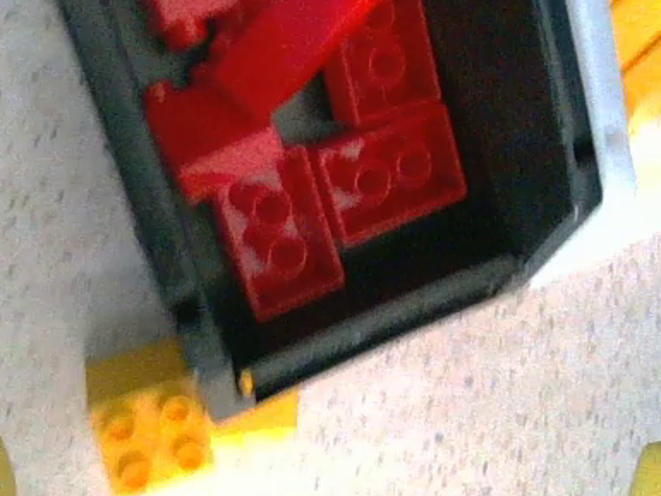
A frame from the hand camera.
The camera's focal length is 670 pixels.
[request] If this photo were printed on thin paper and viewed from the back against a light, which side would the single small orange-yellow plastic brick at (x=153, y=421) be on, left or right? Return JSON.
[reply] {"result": "right"}
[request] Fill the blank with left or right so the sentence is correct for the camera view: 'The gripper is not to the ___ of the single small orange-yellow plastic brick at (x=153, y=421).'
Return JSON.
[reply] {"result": "left"}
